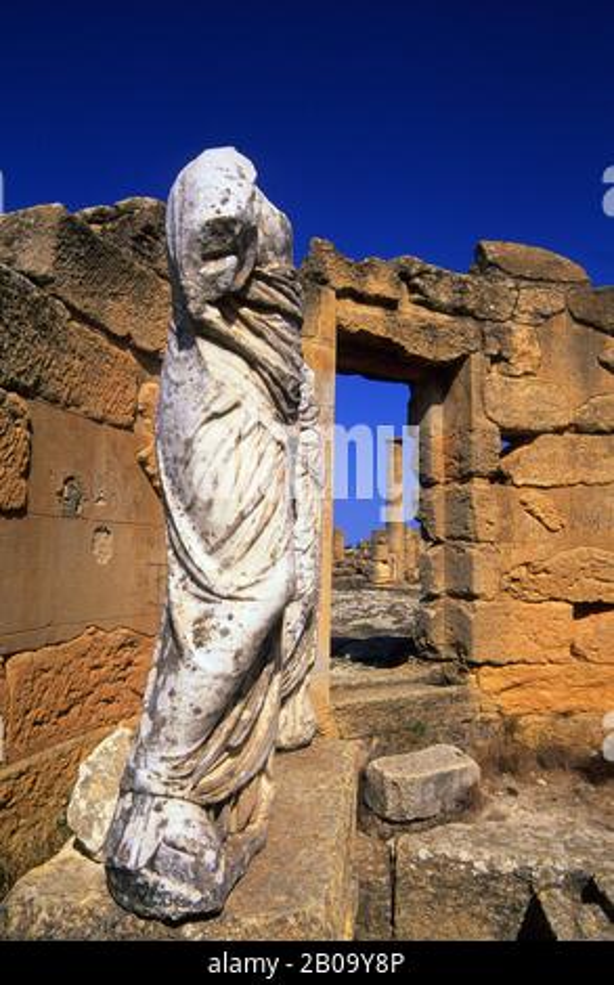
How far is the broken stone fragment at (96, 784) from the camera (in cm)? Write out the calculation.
Endpoints: (123, 724), (89, 857)
Actual size ≈ 38.4 cm
Size in the image = sqrt((123 - 89)^2 + (857 - 724)^2) = 137 px
Focal length ≈ 730 px
Distance from the camera = focal length * actual size / size in the image = 730 * 38.4 / 137 = 204.6 cm
